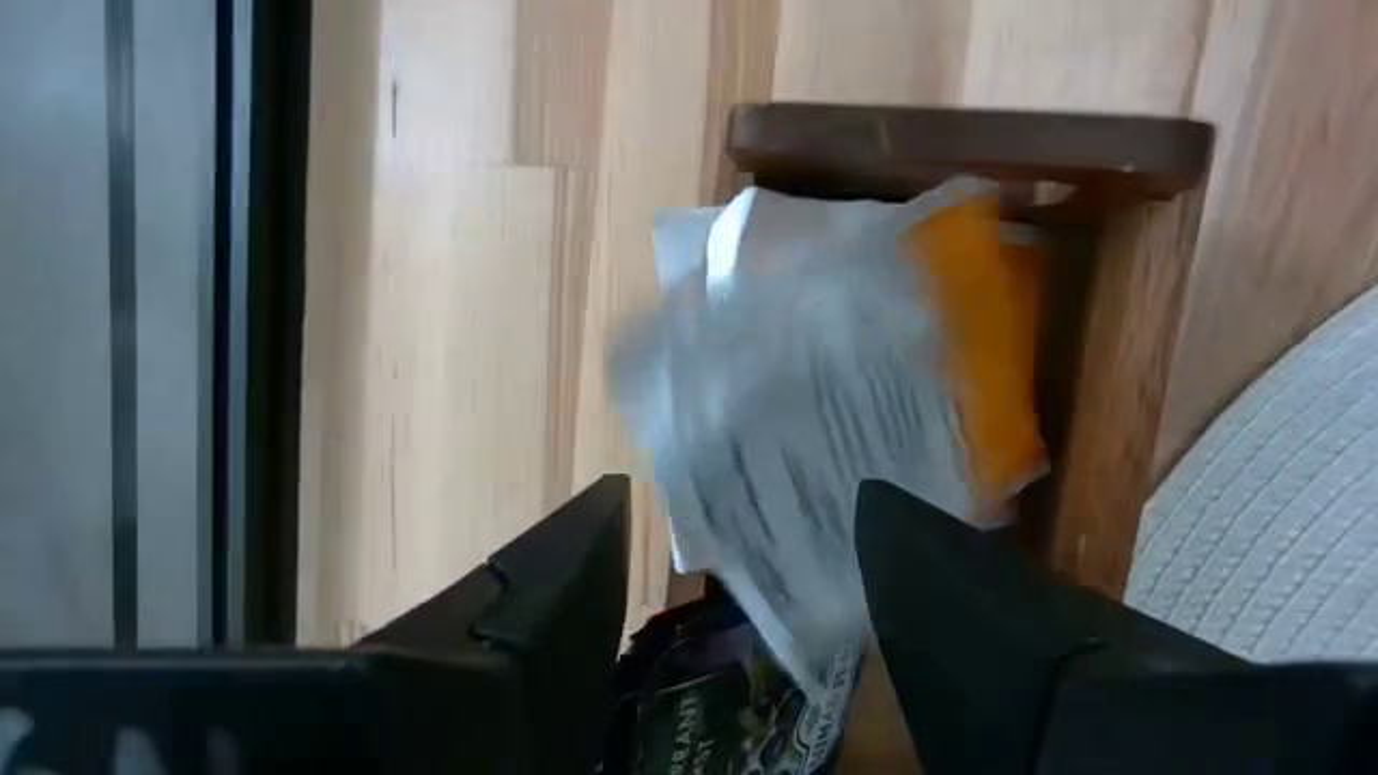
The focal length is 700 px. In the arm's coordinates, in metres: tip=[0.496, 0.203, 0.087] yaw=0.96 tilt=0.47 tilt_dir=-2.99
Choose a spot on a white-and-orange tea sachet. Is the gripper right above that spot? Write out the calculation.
White-and-orange tea sachet: at (830, 410)
Spot straight below the gripper: (758, 516)
Error right in the image ≈ 0.011 m
Error up in the image ≈ 0.016 m
Image right, in the arm's axes = (cos(yaw), sin(yaw)) = (cos(0.96), sin(0.96)) = (0.574, 0.819)
Image up, in the arm's axes = (-sin(yaw), cos(yaw)) = (-0.819, 0.574)
Move = error right × image right + error up × image up = 0.011 × (0.574, 0.819) + 0.016 × (-0.819, 0.574) = (-0.007, 0.018) m
Target = tip + move = (0.496, 0.203) + (-0.007, 0.018) = (0.489, 0.221) m
Distance to move = √((-0.007)² + 0.018²) = 0.019 m
Lined up (within 0.02 m)? 0.019 < 0.02, so yes
